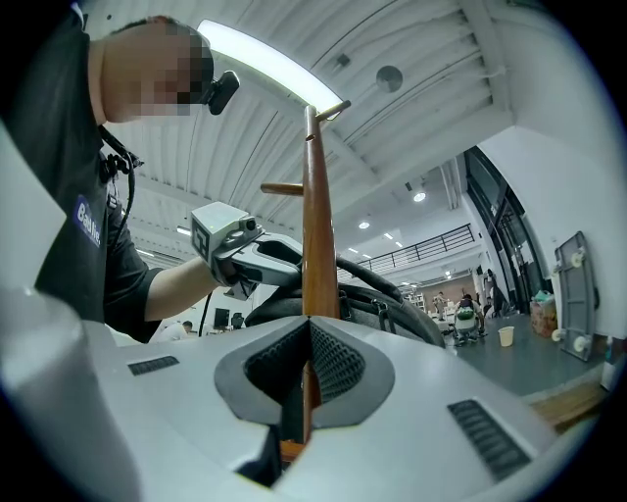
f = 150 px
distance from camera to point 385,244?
5233 millimetres
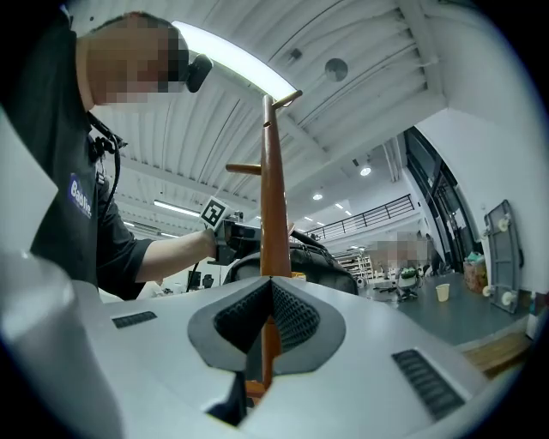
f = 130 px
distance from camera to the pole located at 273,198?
155 millimetres
